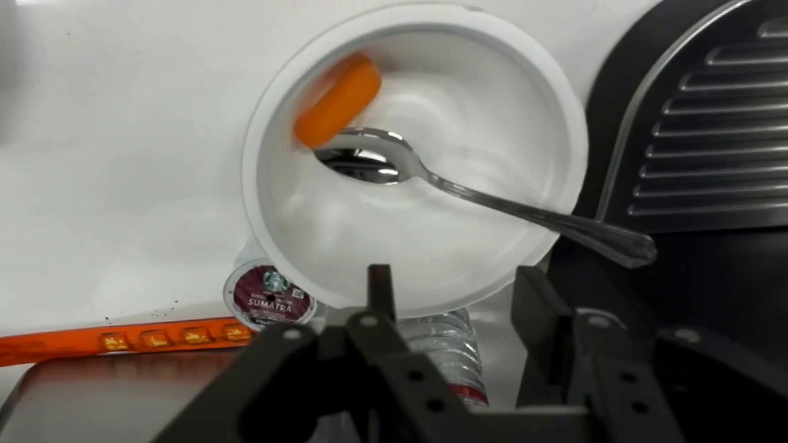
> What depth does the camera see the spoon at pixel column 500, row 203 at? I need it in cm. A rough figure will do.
roughly 26 centimeters
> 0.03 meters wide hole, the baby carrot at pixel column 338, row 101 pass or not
yes
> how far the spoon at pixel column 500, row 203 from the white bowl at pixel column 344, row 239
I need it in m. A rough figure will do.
roughly 0.09 meters
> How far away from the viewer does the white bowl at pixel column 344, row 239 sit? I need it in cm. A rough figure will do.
roughly 29 centimeters
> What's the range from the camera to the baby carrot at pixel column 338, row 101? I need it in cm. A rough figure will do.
roughly 24 centimeters
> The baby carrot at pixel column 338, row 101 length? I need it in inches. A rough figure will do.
roughly 2 inches
